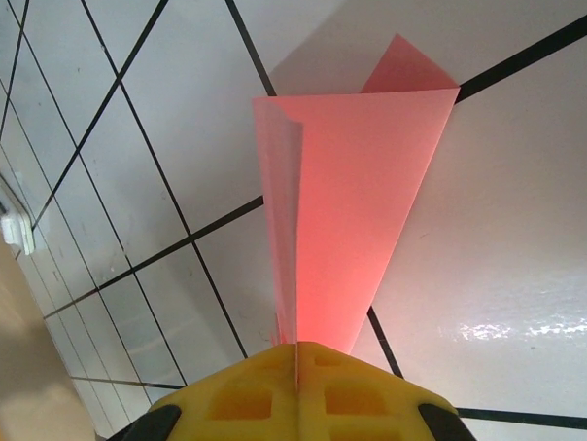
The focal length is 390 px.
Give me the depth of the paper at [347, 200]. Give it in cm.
12.6 centimeters.
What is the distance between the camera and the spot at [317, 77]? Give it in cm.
13.2 centimeters.
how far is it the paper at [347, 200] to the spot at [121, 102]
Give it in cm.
16.5 centimeters.
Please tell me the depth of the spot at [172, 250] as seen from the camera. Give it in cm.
23.9 centimeters.
